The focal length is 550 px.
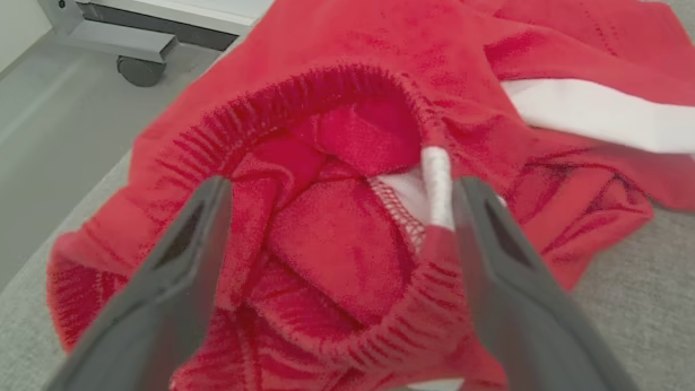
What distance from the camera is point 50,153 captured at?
731 millimetres

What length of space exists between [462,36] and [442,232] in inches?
3.44

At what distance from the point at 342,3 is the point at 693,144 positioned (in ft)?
0.37

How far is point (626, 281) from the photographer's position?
0.15 meters

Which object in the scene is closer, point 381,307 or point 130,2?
point 381,307

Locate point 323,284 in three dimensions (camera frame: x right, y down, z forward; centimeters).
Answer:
(-0.5, 1.9, 12.0)

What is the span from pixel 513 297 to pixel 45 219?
0.69 m

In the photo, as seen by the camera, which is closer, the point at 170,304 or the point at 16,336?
the point at 170,304

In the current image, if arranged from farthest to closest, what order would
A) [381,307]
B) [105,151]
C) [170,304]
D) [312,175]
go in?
[105,151], [312,175], [381,307], [170,304]

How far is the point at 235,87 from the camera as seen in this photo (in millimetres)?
144

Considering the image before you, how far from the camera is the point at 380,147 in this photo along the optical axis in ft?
0.44

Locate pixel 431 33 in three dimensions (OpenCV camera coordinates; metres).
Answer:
(0.027, -0.051, 0.172)

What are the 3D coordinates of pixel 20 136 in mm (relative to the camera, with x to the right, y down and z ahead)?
(-461, -84, 755)

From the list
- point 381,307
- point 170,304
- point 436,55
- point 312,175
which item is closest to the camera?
point 170,304

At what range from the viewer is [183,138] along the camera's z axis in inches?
4.76

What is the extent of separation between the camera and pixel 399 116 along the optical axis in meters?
0.13

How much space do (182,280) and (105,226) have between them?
4.2 centimetres

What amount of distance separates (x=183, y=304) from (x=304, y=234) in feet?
0.16

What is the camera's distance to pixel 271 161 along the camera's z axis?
0.14 m

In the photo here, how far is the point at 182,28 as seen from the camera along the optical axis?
74.7cm

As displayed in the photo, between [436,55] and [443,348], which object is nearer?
[443,348]

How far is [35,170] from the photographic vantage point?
71.2 cm

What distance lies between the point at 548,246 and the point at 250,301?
0.08 meters
